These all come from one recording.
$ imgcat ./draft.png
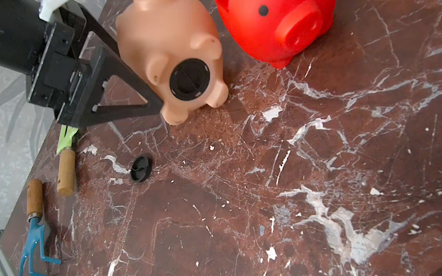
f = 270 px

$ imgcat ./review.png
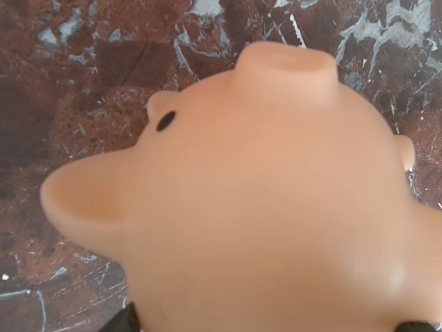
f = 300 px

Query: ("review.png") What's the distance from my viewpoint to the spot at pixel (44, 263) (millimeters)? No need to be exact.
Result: 157
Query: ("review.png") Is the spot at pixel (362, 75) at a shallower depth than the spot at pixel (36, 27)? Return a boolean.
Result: False
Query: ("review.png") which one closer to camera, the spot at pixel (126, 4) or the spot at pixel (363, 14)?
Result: spot at pixel (126, 4)
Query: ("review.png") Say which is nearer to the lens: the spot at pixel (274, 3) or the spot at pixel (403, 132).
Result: spot at pixel (274, 3)
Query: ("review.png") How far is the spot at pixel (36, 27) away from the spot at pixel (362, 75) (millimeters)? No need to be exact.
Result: 168
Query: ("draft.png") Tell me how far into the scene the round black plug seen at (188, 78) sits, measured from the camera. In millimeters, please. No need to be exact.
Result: 287
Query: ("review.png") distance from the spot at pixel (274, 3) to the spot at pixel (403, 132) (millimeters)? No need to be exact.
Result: 120
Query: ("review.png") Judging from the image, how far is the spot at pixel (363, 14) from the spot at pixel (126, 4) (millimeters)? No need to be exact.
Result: 130
